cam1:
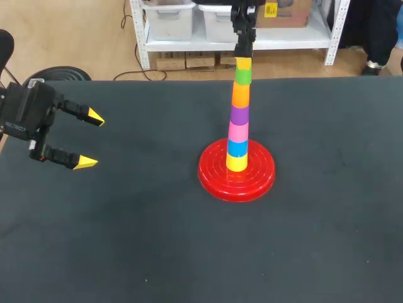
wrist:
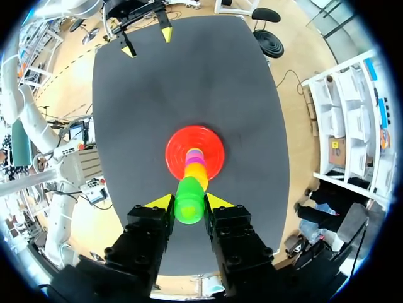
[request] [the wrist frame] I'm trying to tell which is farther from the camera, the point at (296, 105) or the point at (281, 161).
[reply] The point at (296, 105).
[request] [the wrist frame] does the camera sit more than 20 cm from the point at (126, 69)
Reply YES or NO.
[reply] YES.
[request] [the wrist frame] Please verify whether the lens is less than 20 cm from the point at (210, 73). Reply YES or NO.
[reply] NO.
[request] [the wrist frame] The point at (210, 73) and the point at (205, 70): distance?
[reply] 1.7 cm.
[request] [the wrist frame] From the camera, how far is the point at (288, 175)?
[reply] 38.8 cm.
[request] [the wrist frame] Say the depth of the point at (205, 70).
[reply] 37.2 cm.
